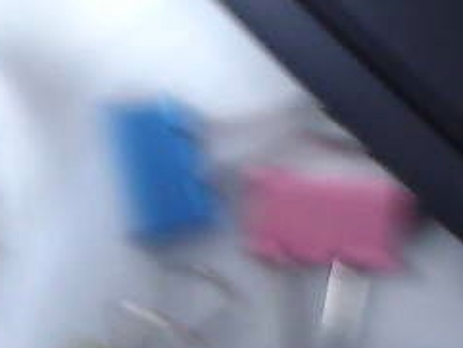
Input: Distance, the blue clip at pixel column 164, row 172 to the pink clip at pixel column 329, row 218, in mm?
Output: I get 31 mm.
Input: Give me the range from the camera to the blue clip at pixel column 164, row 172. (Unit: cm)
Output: That's 15.7 cm.
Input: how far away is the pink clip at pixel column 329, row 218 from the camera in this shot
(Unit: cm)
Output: Looks like 15.3 cm.
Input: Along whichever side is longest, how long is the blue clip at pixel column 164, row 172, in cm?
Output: Around 2.7 cm, longest side.
